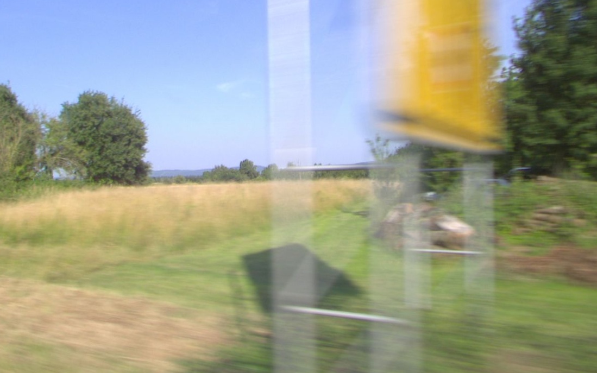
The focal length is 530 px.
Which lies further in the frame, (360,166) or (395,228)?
(395,228)

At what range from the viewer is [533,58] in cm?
1769

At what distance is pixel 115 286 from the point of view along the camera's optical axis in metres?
8.49

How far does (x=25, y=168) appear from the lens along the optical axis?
128 ft

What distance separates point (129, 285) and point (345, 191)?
26.6 metres

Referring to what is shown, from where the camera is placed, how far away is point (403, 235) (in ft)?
42.8

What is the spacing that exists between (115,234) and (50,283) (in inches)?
145

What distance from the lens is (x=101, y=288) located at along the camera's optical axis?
8.26 meters

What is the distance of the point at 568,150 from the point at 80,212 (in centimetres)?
1589

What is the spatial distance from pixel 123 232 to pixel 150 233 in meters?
0.69

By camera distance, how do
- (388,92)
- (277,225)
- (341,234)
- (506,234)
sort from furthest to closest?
(277,225)
(341,234)
(506,234)
(388,92)

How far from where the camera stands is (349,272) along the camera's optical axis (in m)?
9.96

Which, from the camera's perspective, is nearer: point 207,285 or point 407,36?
point 407,36

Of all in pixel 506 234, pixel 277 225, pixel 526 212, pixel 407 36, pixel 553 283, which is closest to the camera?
pixel 407 36

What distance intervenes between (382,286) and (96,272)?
5.09 m

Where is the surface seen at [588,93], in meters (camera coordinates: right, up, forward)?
(8.24, 2.58, 16.67)

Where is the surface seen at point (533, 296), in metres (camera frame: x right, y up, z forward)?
(3.36, -1.53, 8.28)

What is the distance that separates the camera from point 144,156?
48971 millimetres

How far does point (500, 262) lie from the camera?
1110 centimetres

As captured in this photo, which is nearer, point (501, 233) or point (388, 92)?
point (388, 92)

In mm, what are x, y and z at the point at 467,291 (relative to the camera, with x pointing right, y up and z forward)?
(2584, -1572, 8744)

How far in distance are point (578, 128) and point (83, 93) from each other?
39963mm

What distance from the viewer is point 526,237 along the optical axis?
14222 mm
